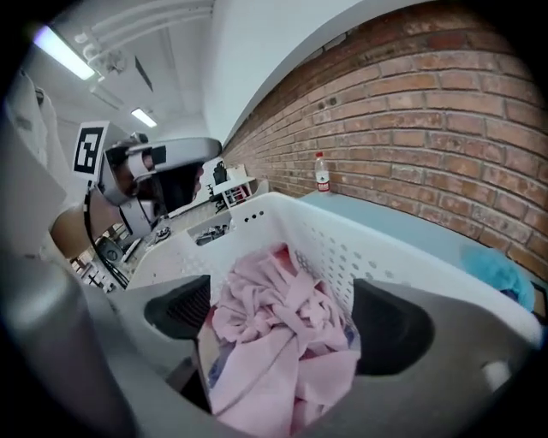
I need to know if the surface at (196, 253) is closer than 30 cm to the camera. yep
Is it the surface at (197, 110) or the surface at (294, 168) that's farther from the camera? the surface at (197, 110)
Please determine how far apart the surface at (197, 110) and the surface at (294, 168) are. 377.5 cm
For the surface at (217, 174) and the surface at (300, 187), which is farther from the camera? the surface at (217, 174)
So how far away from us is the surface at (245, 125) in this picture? 127.1 cm
